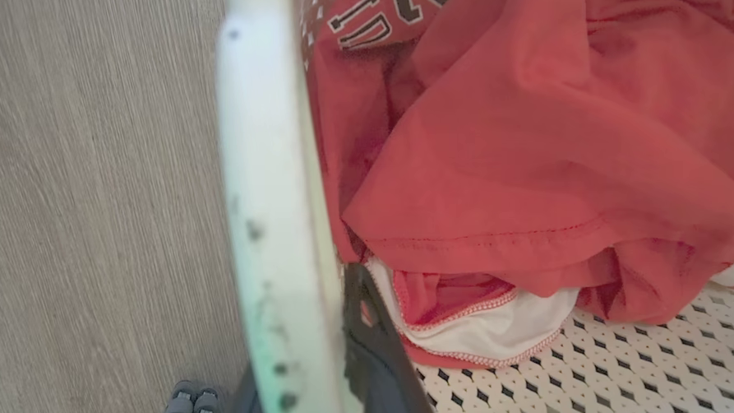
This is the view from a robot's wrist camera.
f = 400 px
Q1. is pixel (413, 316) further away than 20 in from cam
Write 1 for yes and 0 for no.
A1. 0

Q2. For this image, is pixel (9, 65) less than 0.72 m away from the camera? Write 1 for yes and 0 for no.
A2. 1

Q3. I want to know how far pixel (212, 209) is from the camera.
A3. The depth is 379 mm.

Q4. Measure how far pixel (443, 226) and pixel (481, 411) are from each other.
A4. They're about 81 mm apart.

